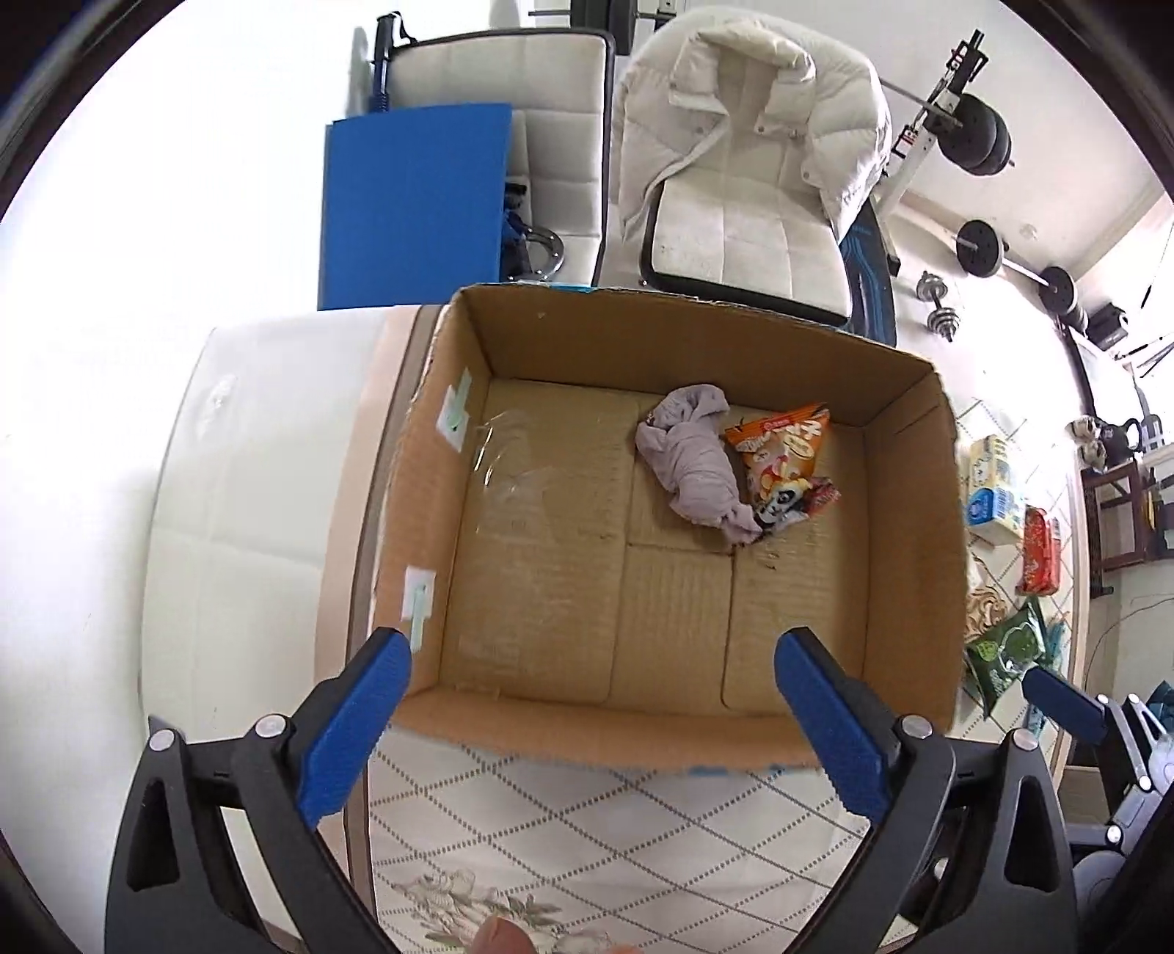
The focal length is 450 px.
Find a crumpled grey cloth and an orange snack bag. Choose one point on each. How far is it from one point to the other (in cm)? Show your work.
Crumpled grey cloth: at (690, 464), depth: about 28.7 cm
Orange snack bag: at (784, 458), depth: about 27.2 cm
Gap across the image: about 6.1 cm
Depth gap = 28.7 - 27.2 = 1.5 cm
Straight-line distance = sqrt(gap across the image^2 + depth gap^2) = sqrt(6.1^2 + 1.5^2) = 6.3 cm
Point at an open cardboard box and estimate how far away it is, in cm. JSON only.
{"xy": [916, 558], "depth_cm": 25.2}
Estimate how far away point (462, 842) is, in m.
0.26
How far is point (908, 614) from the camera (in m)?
0.25
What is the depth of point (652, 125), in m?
0.70
